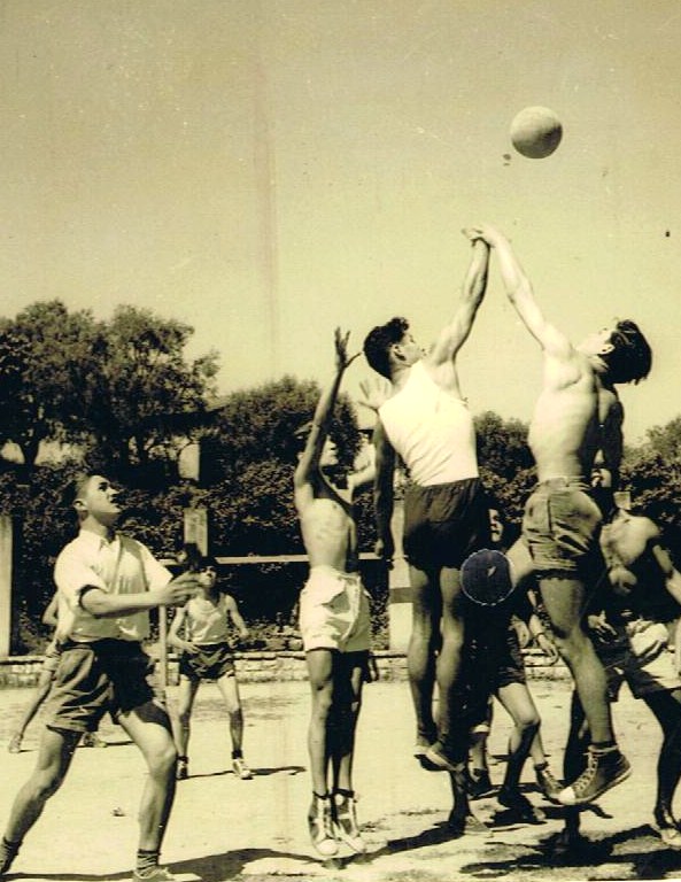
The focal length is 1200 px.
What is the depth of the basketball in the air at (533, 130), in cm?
588.7
